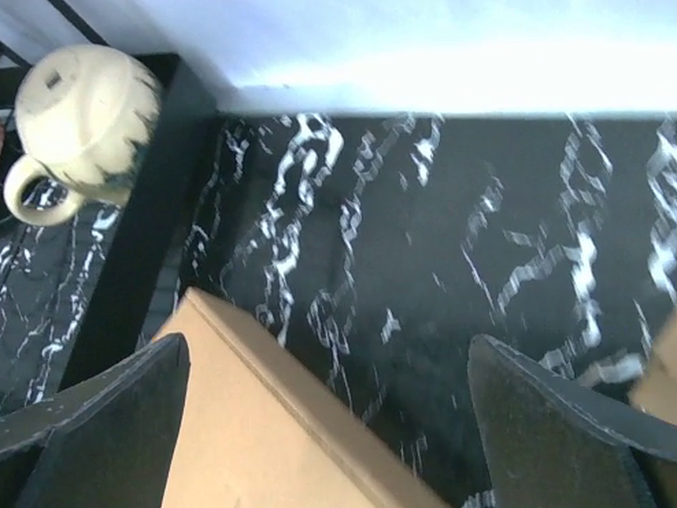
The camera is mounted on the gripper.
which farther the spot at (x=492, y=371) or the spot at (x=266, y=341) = spot at (x=266, y=341)
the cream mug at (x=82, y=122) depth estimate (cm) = 33.3
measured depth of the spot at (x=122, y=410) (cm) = 10.1
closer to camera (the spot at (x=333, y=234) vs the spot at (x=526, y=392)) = spot at (x=526, y=392)
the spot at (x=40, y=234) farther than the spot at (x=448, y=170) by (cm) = 14.4
